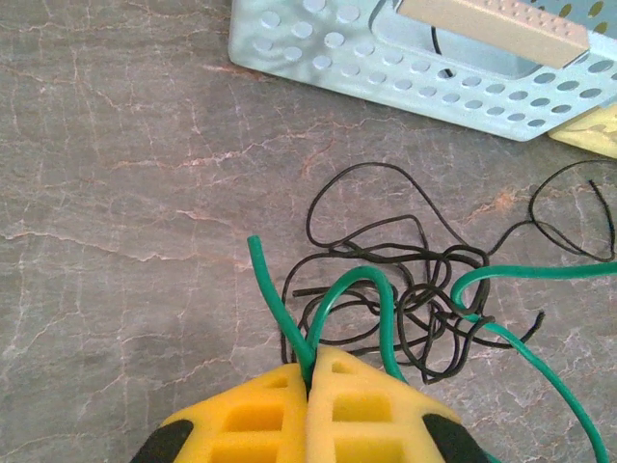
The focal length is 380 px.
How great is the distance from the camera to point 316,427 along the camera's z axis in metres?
0.060

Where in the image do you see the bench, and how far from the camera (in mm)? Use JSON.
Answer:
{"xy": [117, 193], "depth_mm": 162}

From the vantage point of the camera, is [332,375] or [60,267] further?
[60,267]

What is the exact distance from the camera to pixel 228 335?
15.9cm

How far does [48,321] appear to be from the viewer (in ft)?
0.464

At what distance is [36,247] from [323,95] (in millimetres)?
154

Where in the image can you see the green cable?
[339,285]

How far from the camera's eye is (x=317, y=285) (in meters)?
0.177

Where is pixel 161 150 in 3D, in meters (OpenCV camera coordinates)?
(-0.065, -0.037, 0.172)

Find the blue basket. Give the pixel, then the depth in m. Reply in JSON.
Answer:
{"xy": [318, 53], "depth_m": 0.176}

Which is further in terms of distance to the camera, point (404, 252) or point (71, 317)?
point (404, 252)

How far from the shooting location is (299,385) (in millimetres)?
76

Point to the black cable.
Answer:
[415,290]

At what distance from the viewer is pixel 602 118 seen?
0.718ft

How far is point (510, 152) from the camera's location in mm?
239

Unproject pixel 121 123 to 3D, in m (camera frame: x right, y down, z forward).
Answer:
(-0.082, -0.049, 0.170)

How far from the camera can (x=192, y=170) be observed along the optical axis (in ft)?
0.572

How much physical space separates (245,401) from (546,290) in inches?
8.26

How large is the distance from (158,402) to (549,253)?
225 millimetres

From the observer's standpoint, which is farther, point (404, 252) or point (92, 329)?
point (404, 252)

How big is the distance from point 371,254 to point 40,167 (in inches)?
5.96
